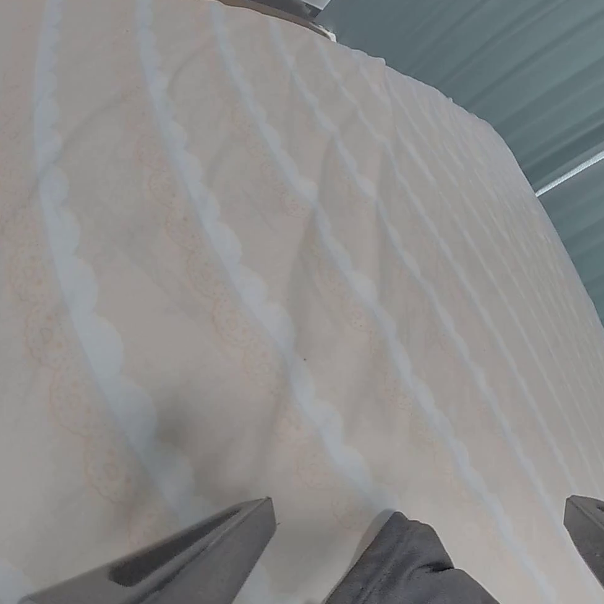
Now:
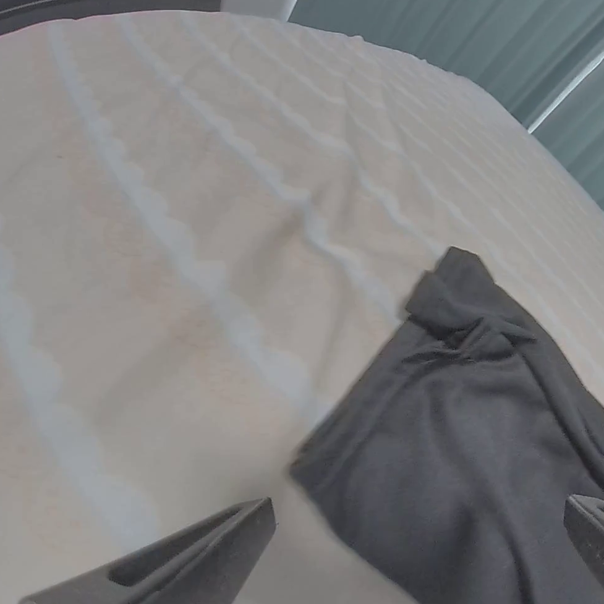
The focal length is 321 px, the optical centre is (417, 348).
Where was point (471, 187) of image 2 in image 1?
[460, 336]
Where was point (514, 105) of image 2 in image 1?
[530, 161]
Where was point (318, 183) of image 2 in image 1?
[217, 424]
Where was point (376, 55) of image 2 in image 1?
[394, 91]
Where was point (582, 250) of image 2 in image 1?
[565, 385]
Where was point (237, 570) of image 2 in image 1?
on the gripper
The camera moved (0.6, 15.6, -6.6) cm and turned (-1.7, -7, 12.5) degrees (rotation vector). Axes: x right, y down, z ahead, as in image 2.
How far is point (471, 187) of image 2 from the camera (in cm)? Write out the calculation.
Match in image 1: (460, 336)
Lens distortion: too large to triangulate
Estimated depth ≈ 34.7 cm
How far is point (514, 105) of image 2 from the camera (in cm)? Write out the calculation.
Match in image 1: (530, 161)
Lens distortion: too large to triangulate
Estimated depth ≈ 120.4 cm
